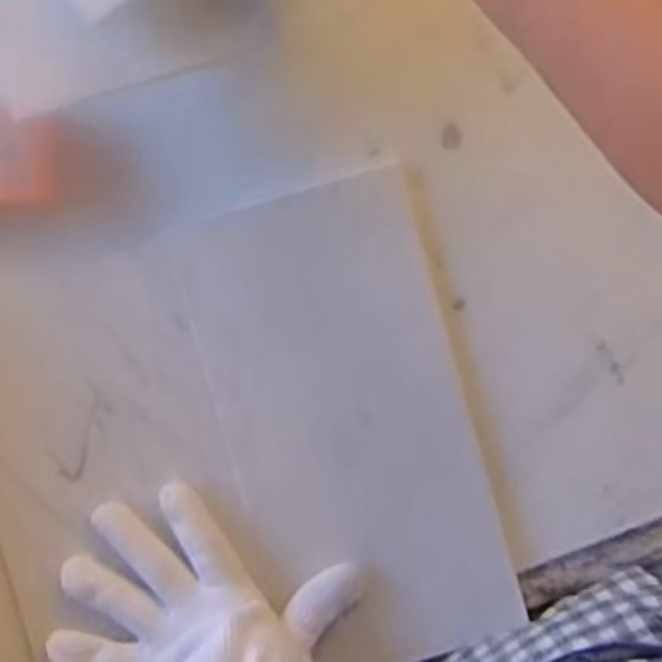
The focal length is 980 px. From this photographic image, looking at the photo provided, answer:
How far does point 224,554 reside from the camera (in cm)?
60.9

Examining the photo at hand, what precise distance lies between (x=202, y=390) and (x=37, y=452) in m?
0.108

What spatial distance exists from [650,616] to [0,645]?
1.282ft

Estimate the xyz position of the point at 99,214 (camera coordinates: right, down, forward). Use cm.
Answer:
(-14.1, -7.1, 58.7)

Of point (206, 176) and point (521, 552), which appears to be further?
point (521, 552)

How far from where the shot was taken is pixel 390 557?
2.042 ft

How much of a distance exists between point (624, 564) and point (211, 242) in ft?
1.121

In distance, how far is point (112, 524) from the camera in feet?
1.975

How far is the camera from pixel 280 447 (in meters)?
0.616

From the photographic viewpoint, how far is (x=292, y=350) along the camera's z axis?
24.17 inches

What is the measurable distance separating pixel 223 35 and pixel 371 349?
0.697ft

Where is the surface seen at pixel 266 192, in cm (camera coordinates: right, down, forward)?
(-4.0, -8.5, 59.5)

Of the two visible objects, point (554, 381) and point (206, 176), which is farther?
point (554, 381)

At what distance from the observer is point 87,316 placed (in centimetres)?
59.8

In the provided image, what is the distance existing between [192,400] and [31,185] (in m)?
0.164

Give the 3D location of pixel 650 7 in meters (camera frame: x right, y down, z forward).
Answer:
(0.129, -0.131, 0.397)

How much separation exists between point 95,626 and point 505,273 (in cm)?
33.8

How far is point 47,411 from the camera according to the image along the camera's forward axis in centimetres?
59.9

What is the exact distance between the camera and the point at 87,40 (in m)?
0.485

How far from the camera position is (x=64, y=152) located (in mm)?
574
